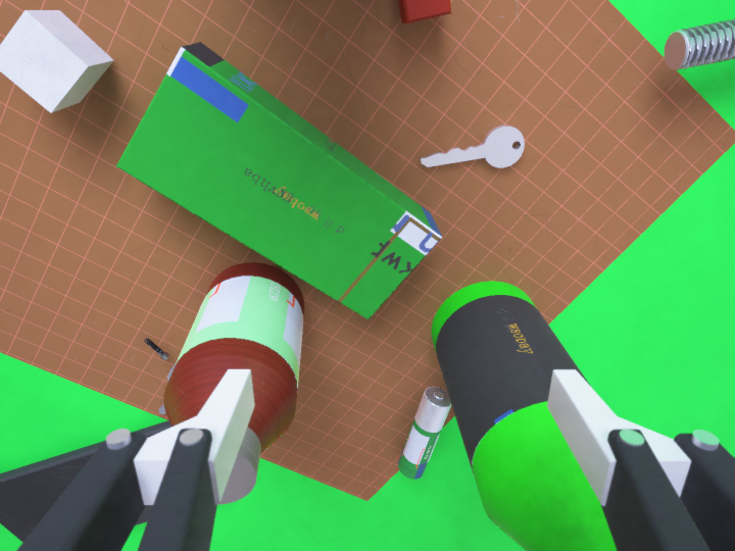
the block at (51, 59) depth value	7 inches
viewer distance to the battery at (425, 432)	12 inches
the block at (51, 59) → the box at (276, 183) length	4 inches
the bolt at (157, 349) or pixel (180, 6) in front	pixel (180, 6)
